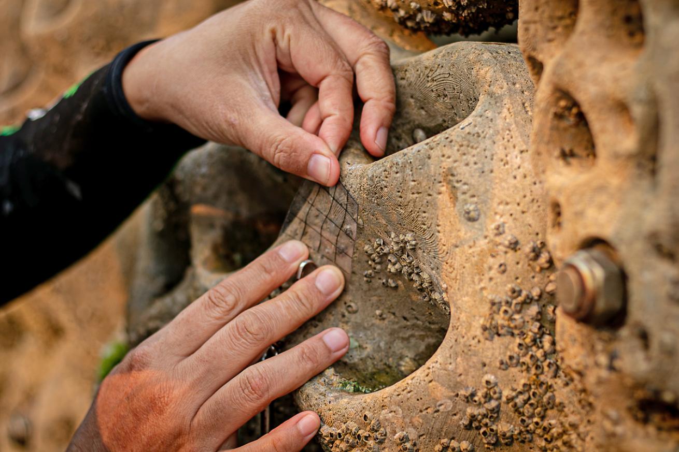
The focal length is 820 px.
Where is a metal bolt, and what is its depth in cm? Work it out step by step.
Position in the image: (591, 286)
Edges: (582, 250), (599, 323)
Span in pixels = sqrt((599 - 582)^2 + (323 - 250)^2) = 75 px
Real span ≈ 3.6 cm
Distance = focal length * real span / span in pixels = 820 * 3.6 / 75 = 39.4 cm
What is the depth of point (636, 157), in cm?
38.5
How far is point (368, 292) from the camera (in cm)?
56.4
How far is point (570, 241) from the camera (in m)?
0.411
